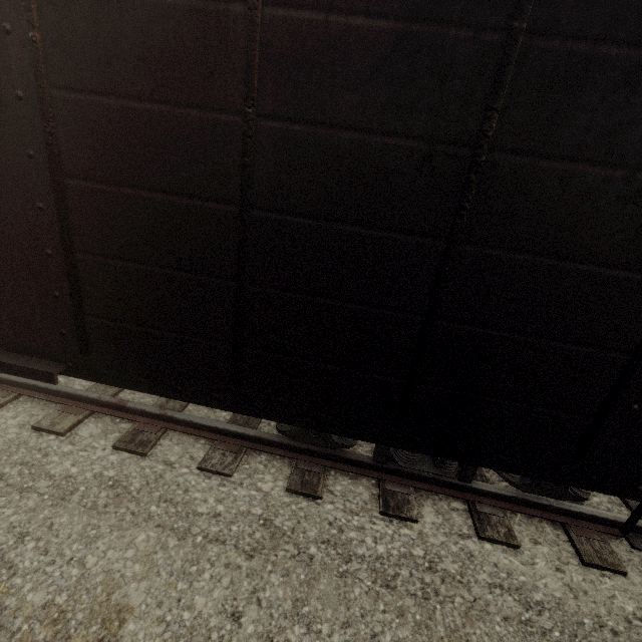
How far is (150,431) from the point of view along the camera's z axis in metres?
3.78

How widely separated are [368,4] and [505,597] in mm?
4428

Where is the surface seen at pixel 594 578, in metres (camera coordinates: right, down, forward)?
(2.56, 2.41, 3.01)

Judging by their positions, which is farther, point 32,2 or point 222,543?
point 222,543

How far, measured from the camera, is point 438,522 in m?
3.31

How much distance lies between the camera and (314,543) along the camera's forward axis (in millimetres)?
3006

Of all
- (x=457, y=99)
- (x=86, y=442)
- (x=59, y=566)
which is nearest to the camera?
(x=457, y=99)

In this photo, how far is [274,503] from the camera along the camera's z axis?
3252 mm

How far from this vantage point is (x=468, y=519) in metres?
3.40

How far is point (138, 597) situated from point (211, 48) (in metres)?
3.84

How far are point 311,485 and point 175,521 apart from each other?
4.43 feet

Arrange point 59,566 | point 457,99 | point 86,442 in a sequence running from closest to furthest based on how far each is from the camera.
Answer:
point 457,99
point 59,566
point 86,442

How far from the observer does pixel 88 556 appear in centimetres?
272

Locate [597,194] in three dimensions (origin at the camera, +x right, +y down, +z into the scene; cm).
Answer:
(154, -70, 178)

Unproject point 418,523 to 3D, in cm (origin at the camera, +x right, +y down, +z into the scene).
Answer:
(100, 206, 327)

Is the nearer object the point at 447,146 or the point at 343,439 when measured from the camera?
the point at 447,146

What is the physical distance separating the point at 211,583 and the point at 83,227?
2.98 meters

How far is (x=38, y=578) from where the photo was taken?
8.32ft

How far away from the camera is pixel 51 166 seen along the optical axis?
2133 mm

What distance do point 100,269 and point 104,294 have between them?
7.8 inches

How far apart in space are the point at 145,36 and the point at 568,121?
7.75 ft

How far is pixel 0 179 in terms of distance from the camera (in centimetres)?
226

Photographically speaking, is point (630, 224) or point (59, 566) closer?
point (630, 224)
